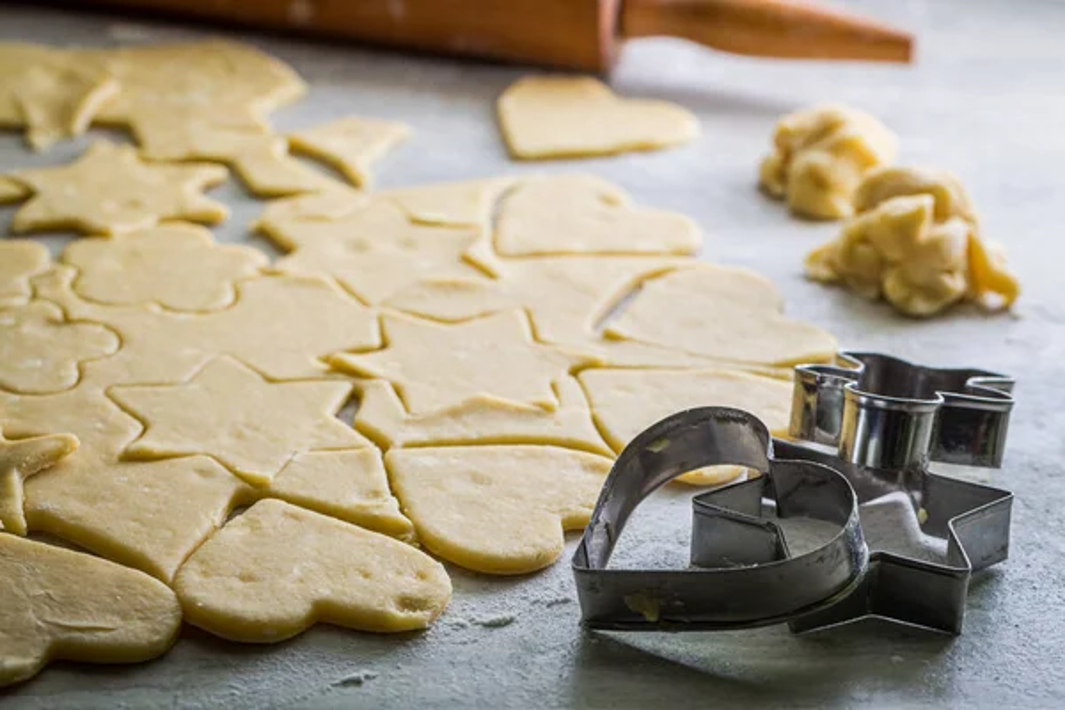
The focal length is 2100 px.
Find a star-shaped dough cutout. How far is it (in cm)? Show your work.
Position in the image: (238, 419)
Opposite edges: (110, 396), (370, 444)
Size in pixels = √((370 - 110)² + (444 - 396)²) = 264 px
Real size ≈ 6.5 cm
Depth = focal length × real size / size in pixels = 2100 × 6.5 / 264 = 51.7 cm
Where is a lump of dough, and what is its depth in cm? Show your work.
Position in the image: (915, 245)
Opposite edges: (844, 228), (1016, 281)
Size in pixels = √((1016 - 844)² + (281 - 228)²) = 180 px
Real size ≈ 5.2 cm
Depth = focal length × real size / size in pixels = 2100 × 5.2 / 180 = 60.7 cm
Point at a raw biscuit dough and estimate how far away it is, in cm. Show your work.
Position in the image: (306, 579)
Opposite edges: (178, 575), (448, 583)
Size in pixels = √((448 - 178)² + (583 - 575)²) = 270 px
Real size ≈ 5.9 cm
Depth = focal length × real size / size in pixels = 2100 × 5.9 / 270 = 45.9 cm
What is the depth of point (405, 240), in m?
0.633
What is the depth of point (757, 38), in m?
0.813
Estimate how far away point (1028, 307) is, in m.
0.610
